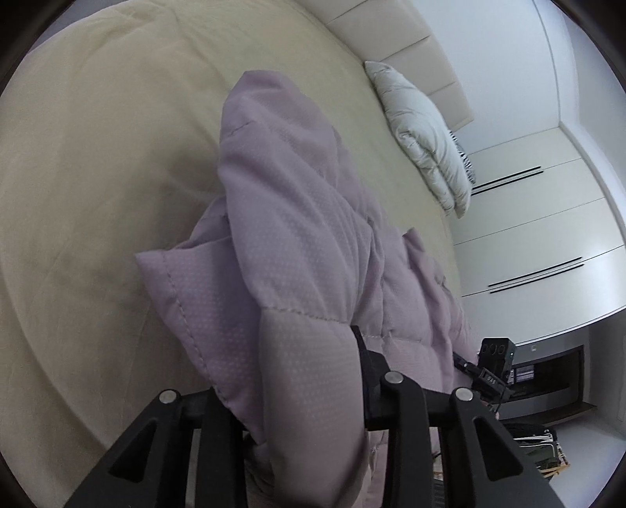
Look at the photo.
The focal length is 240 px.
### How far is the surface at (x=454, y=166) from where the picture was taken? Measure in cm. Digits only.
99.9

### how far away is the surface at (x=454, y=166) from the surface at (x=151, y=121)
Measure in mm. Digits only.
1296

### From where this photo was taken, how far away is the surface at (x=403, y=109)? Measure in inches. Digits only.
33.3

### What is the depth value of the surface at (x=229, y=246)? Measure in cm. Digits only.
7.5

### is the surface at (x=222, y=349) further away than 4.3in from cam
no

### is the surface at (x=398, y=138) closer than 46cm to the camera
no

